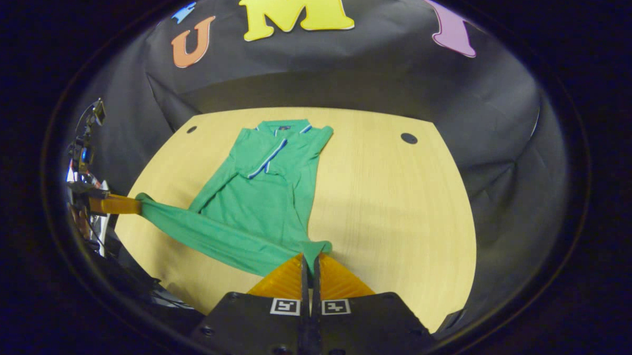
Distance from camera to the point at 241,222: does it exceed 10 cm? yes
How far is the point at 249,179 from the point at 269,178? Estimated: 3.9 cm.
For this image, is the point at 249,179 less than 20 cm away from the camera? no
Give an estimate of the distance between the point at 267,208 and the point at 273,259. I get 9.8 cm.
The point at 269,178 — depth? The point at 269,178 sits about 30.6 cm away.
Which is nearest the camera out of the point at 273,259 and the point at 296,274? Looks like the point at 296,274.
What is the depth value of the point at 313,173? Looks like 30.3 cm.
